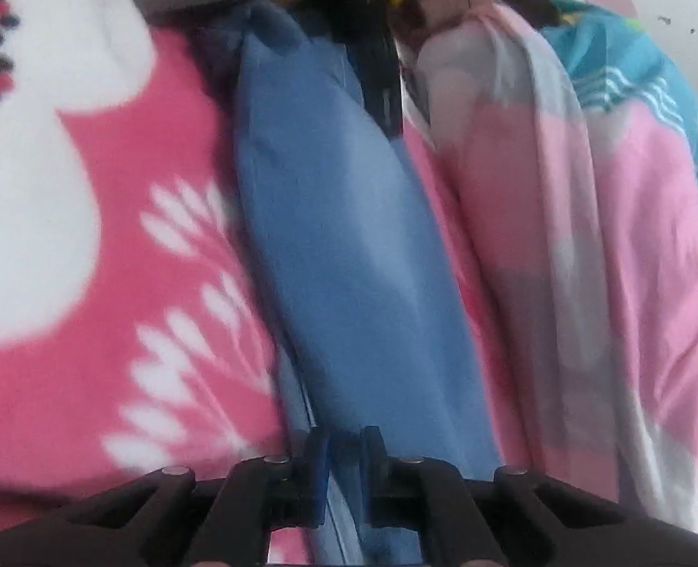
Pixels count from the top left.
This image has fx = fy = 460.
Input: what is distance of point (567, 292) to the camera
Measure in centimetres. Use a full sentence.
Output: Relative to the camera, point (567, 292) sits at a depth of 35.0 cm.
Input: Tell me the distance from the viewpoint to point (465, 536). Measure in centimetres. Tell me briefly.
Output: Point (465, 536) appears at a camera distance of 6.4 cm.
Input: Tell me the distance between the camera and point (560, 287). Measure in centimetres. Use a full sentence.
Output: From where the picture was taken, point (560, 287) is about 35.5 cm away.
Input: Distance, point (560, 287) to point (467, 69)? Measure in centimetres. Use a full sentence.
Output: Measured in 3D, the distance from point (560, 287) to point (467, 69) is 29.2 cm.
Input: nearer the camera? point (678, 519) or point (565, 346)
Use a full sentence.
Output: Of point (678, 519) and point (565, 346), the camera is closer to point (678, 519).
Input: Could you figure out which of point (675, 359) and point (467, 69) is farther away? Use a full sentence.
Output: Depth comparison of point (675, 359) and point (467, 69): the farther is point (467, 69).
